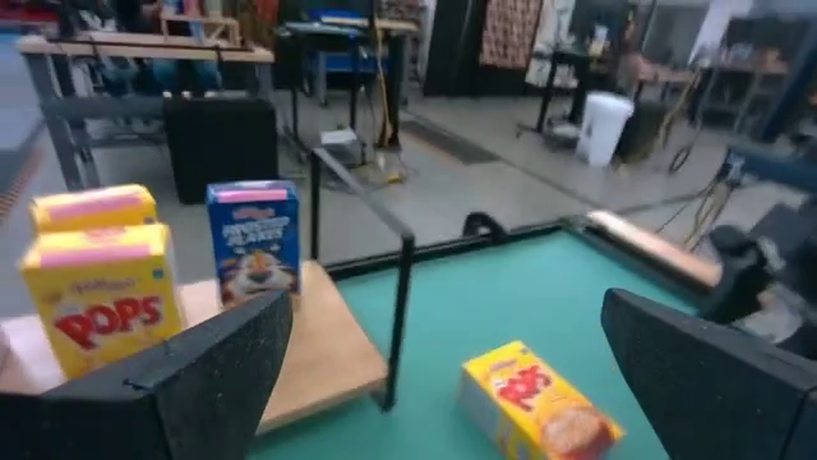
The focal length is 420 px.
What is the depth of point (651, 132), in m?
4.30
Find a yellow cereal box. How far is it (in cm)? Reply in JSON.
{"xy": [534, 414], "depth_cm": 33.0}
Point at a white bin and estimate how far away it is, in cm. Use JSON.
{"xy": [608, 107], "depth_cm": 407.6}
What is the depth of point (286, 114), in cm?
401.9
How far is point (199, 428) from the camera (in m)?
0.07
